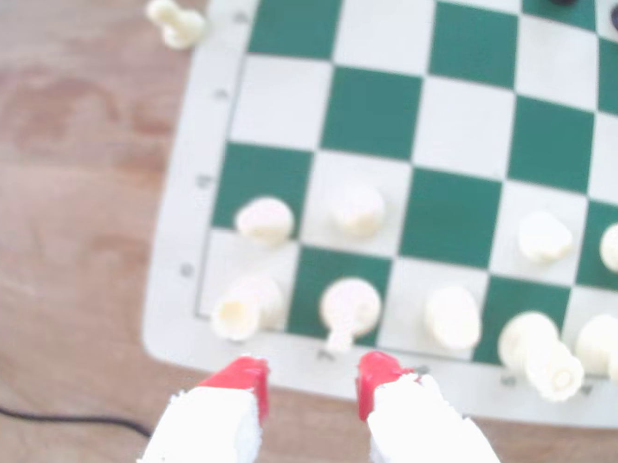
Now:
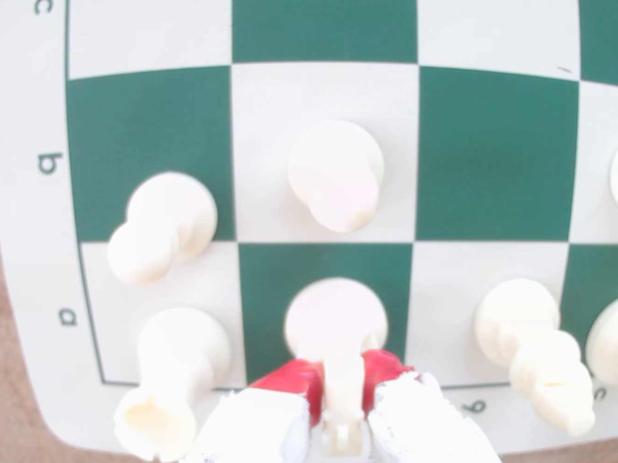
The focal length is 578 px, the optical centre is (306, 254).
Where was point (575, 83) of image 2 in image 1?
[500, 182]
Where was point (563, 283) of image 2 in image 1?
[484, 296]
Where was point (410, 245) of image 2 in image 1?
[394, 259]
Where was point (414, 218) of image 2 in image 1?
[398, 245]
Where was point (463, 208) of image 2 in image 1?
[424, 243]
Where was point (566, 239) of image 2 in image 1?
[486, 268]
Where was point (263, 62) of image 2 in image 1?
[334, 151]
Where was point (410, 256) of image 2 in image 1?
[393, 266]
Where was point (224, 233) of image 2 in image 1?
[293, 236]
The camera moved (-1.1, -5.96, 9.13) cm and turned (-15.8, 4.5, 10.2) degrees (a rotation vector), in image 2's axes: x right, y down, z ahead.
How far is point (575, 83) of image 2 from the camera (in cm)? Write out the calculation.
Match in image 1: (500, 182)
Lens distortion: too large to triangulate
Depth by eye ≈ 10.6 cm
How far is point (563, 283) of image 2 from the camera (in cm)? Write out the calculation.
Match in image 1: (484, 296)
Lens distortion: too large to triangulate
Depth by eye ≈ 12.1 cm
